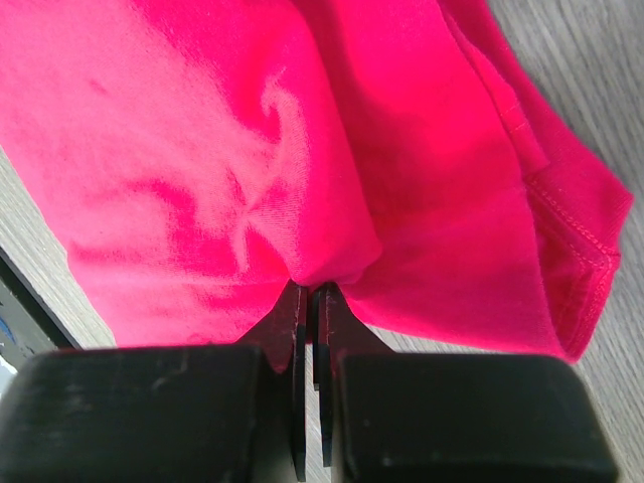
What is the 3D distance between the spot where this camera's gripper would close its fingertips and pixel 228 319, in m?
0.041

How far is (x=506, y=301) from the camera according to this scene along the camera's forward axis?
0.144 meters

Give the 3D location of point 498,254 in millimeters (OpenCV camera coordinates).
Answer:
(63, 5, 140)

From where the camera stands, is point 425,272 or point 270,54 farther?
point 425,272

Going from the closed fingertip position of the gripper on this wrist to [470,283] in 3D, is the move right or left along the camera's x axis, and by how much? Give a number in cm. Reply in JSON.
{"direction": "right", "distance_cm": 5.7}

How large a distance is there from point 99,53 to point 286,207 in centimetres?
9.4

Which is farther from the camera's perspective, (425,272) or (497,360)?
(425,272)

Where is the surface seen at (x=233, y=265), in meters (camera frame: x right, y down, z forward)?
(-0.034, 0.009, 0.148)

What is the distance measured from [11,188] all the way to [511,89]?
0.331m

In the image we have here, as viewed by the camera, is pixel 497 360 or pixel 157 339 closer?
pixel 497 360

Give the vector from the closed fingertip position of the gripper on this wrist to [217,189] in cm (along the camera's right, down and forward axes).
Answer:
(-3.7, -3.8, 0.0)

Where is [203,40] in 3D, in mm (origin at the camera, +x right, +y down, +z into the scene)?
(-37, -62, 121)

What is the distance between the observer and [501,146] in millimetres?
131

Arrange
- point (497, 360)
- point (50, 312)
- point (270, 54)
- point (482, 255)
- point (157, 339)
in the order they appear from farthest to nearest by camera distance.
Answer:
point (50, 312)
point (157, 339)
point (482, 255)
point (270, 54)
point (497, 360)

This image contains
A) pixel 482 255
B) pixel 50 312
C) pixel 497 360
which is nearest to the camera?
pixel 497 360

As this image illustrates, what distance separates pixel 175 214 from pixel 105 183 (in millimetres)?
43

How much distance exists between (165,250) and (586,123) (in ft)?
0.537

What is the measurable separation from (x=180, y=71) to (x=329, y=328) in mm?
98

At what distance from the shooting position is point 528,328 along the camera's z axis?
0.473ft

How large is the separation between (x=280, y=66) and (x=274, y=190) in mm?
38

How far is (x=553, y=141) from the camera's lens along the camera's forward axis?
0.131 metres

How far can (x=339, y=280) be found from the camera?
13.5cm

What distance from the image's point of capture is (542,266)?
0.143 m

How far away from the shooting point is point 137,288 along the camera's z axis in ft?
0.589

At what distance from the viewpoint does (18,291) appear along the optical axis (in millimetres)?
360

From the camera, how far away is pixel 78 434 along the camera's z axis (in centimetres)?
3.0

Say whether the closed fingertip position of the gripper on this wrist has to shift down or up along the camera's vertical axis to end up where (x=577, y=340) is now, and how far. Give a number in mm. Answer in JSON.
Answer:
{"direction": "down", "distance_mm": 20}
